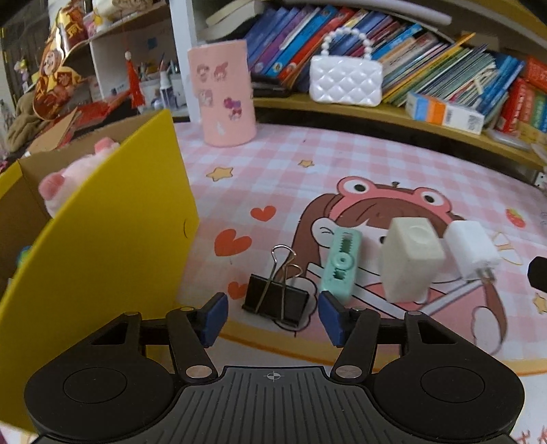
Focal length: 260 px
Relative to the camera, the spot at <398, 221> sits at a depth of 15.8 centimetres.
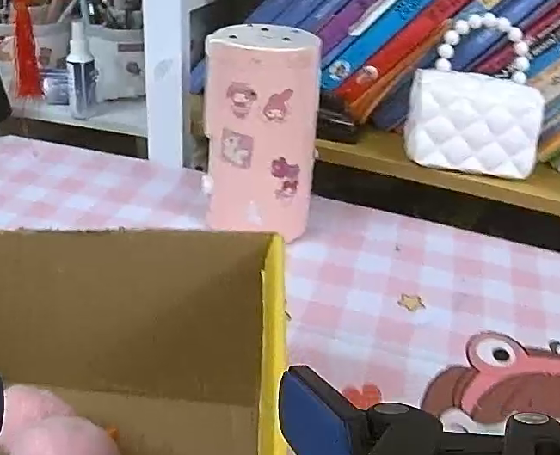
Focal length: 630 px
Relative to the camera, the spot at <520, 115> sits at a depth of 54.4 centimetres.
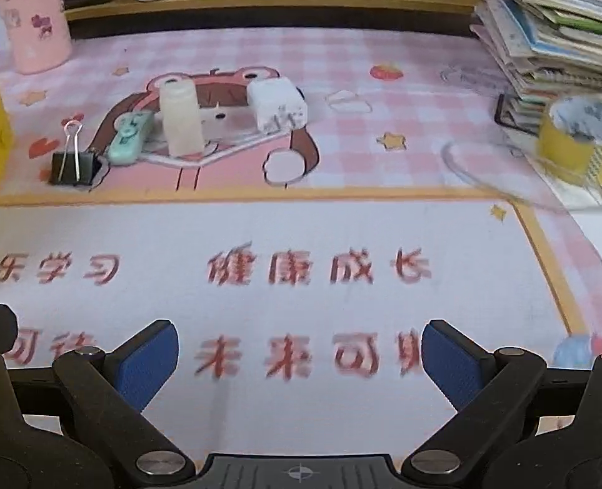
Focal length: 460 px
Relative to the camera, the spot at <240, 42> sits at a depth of 54.2 centimetres.
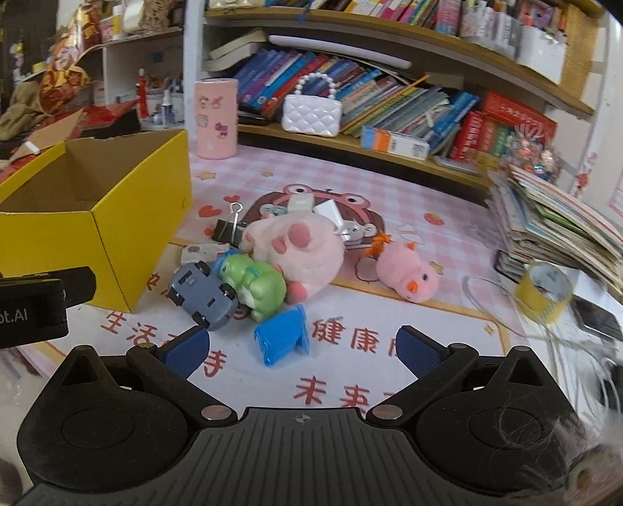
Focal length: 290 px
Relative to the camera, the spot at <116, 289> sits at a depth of 22.6 centimetres.
